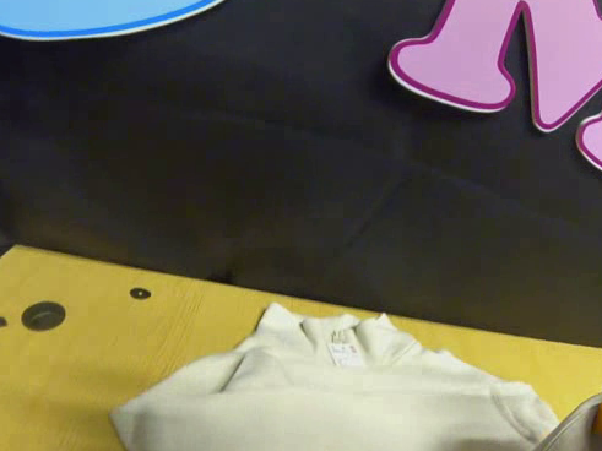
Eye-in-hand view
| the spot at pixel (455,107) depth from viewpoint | 316 millimetres |
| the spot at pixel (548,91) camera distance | 292 millimetres |
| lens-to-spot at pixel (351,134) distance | 343 millimetres |
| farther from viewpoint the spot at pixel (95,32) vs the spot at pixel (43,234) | The spot at pixel (43,234) |
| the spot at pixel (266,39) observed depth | 290 millimetres |
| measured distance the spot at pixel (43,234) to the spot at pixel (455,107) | 502 millimetres |
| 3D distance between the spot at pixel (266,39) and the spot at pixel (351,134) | 120 millimetres |
